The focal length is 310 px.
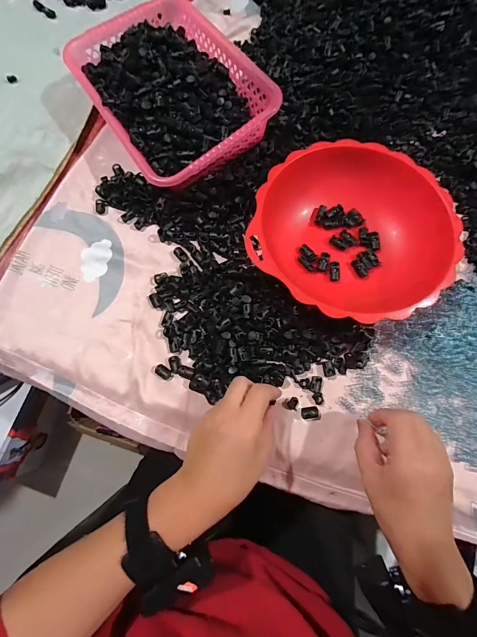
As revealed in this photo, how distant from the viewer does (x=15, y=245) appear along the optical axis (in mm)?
429

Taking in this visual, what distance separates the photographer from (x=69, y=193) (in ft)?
1.483

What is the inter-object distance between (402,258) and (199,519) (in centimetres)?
39.3

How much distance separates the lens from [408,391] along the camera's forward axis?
1.296 feet

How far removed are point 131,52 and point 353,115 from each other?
339mm

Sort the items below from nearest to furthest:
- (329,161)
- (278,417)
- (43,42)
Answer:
(278,417)
(329,161)
(43,42)

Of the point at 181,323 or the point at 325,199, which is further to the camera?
the point at 325,199

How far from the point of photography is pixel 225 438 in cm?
28.9

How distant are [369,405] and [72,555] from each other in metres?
0.339

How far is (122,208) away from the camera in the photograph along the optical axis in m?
0.450

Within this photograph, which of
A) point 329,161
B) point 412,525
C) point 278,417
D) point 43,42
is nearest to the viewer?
point 412,525

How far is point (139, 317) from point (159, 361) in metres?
0.067

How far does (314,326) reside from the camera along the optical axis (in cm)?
40.2

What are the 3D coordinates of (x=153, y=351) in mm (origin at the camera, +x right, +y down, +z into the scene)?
(-112, 42, 401)

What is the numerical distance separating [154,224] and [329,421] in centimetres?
36.2

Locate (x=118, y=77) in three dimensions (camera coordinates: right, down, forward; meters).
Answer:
(-0.166, -0.331, 0.406)

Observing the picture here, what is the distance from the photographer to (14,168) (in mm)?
453

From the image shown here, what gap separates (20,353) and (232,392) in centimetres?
29.1

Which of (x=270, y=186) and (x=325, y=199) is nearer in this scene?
(x=270, y=186)

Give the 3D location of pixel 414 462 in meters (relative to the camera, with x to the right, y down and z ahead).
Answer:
(0.162, 0.133, 0.296)

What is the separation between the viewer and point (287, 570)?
39.7 cm

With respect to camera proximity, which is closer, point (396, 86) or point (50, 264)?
point (50, 264)

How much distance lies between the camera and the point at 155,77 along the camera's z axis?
40.5 cm
